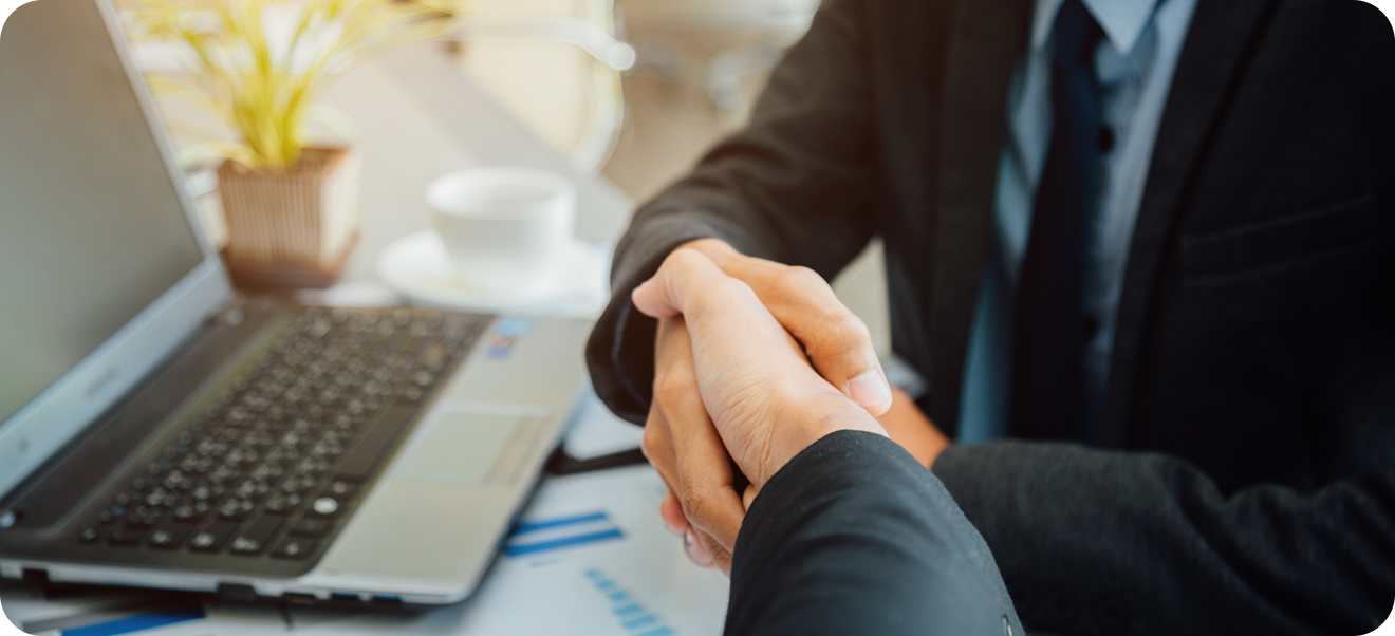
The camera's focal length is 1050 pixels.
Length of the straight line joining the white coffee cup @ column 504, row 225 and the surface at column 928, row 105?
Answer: 11.1 in
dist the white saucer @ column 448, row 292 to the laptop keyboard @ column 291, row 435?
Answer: 7.9 in
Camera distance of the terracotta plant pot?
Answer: 27.0 in
